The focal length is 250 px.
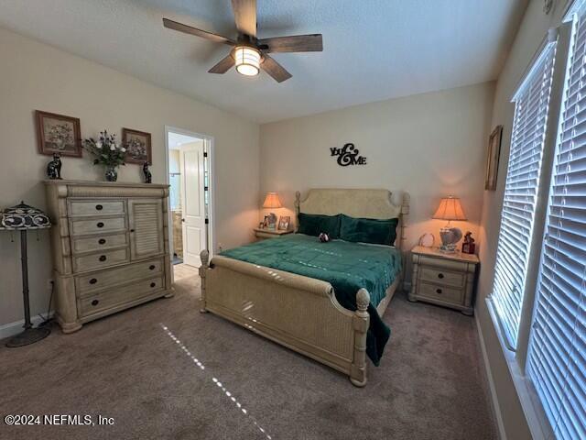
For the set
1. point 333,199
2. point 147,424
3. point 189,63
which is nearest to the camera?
point 147,424

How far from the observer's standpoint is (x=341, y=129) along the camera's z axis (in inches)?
154

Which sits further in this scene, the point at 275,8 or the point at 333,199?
the point at 333,199

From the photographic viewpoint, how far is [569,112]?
956 millimetres

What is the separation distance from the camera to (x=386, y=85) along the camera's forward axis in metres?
3.06

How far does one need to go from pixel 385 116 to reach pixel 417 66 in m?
0.95

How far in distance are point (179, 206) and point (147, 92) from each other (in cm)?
265

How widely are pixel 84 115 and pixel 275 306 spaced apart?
2.81m

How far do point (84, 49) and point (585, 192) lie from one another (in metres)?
3.71

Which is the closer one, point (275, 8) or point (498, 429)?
point (498, 429)

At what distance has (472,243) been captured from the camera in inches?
117

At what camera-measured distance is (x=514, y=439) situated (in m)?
1.14

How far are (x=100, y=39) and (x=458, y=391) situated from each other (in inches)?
161

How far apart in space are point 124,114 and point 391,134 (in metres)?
3.45

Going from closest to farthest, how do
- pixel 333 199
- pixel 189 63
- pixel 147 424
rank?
1. pixel 147 424
2. pixel 189 63
3. pixel 333 199

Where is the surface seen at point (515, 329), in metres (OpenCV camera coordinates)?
(1.26, 0.62, 1.39)

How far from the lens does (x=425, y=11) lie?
1.80m

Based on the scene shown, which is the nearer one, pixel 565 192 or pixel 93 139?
pixel 565 192

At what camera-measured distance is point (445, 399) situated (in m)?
1.66

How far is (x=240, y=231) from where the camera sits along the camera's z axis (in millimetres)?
4633

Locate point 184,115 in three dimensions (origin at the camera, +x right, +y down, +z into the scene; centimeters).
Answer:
(-156, -150, 352)

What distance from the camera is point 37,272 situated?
95.4 inches

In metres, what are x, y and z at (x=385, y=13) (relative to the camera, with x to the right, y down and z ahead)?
(0.69, -1.54, 1.83)
